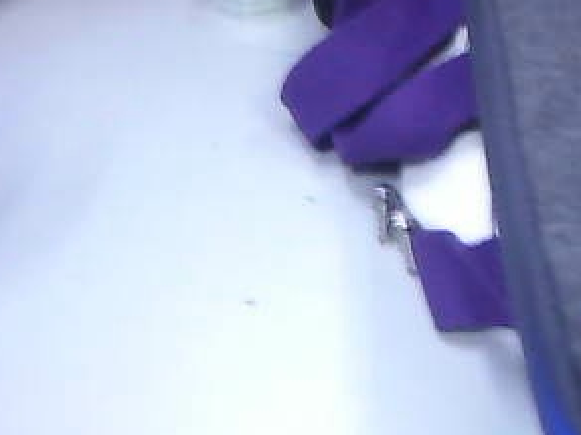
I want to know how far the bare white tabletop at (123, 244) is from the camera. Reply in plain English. From the lens, the bare white tabletop at (123, 244) is about 33.6 centimeters away.
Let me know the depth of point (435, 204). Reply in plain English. Point (435, 204) has a depth from the camera of 29.2 centimeters.
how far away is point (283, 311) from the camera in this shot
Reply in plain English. The distance between the lens and point (283, 311) is 29.5 centimeters.
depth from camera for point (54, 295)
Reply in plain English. The camera is separated from point (54, 295) by 32.1 centimeters.
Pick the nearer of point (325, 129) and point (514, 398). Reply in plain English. Point (325, 129) and point (514, 398) differ in depth, and the closer of them is point (514, 398).
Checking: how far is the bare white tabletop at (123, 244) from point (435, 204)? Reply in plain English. The 3D distance between the bare white tabletop at (123, 244) and point (435, 204) comes to 11.7 centimeters.
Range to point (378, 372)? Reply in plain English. Relative to the camera, point (378, 372) sits at a depth of 26.7 centimeters.
